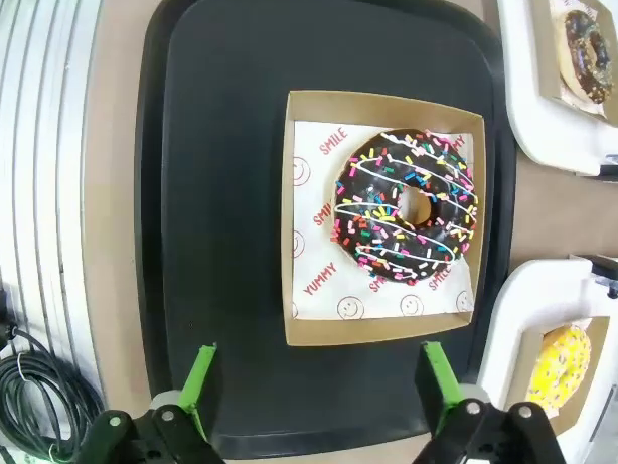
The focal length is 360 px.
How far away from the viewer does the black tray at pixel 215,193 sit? About 21.9cm.
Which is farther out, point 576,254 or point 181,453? Point 576,254.
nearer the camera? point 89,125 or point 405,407 Point 89,125.
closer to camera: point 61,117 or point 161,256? Point 161,256.
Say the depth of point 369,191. About 19.8cm.
